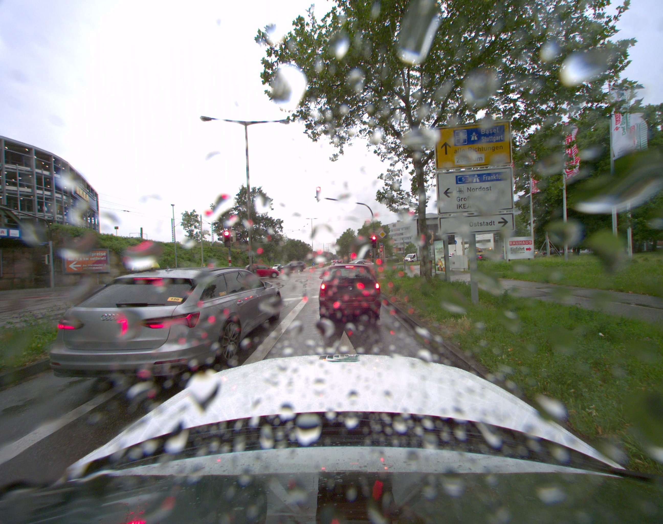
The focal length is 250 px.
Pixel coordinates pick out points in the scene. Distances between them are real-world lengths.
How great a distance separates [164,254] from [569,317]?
47.1 meters

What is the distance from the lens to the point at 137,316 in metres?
2.87

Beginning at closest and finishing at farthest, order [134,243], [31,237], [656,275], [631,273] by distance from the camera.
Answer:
[656,275]
[631,273]
[31,237]
[134,243]

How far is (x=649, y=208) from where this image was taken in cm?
792

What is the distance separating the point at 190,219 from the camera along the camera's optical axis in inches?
1804

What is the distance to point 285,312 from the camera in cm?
744

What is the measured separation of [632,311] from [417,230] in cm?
517

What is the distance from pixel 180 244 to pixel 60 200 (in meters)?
37.4

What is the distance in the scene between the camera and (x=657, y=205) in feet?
25.4

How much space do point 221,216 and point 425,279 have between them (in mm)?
62321

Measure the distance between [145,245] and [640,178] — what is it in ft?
225

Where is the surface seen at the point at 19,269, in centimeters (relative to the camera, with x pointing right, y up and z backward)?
(-3397, -98, -2658)

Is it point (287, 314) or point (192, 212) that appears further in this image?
point (192, 212)

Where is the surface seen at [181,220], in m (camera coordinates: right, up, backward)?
(-27.95, 7.10, -44.96)

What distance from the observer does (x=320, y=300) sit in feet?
20.2

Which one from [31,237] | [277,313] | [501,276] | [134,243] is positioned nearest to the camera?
[277,313]

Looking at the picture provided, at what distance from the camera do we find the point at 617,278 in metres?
10.1

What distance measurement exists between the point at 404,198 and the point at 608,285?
27.8ft

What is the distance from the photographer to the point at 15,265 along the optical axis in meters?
26.4

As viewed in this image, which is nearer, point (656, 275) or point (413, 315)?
point (413, 315)

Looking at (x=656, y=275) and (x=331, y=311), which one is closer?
(x=331, y=311)

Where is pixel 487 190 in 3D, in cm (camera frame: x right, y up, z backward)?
(404, 184, -665)

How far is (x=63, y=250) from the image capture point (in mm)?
28191
